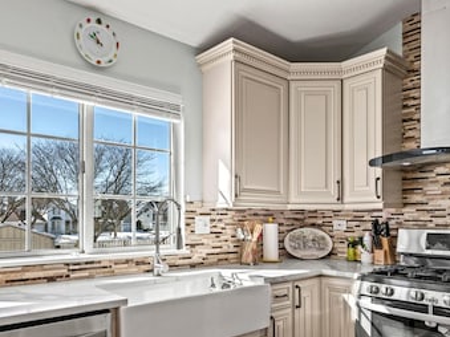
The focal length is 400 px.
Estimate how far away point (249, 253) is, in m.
3.002
